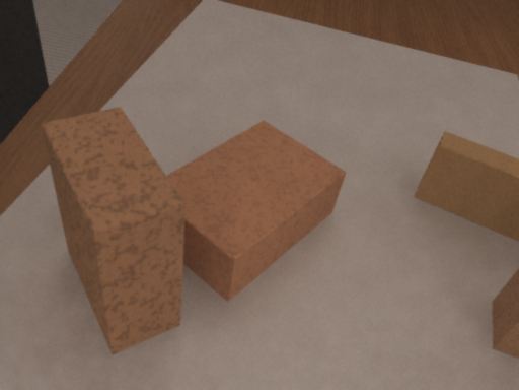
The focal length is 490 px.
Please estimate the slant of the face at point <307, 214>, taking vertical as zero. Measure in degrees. 0
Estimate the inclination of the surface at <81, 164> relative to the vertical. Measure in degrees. 90
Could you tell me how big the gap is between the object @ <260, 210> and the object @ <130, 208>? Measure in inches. 0.4
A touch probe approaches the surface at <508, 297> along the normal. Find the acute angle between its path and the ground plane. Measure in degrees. 0
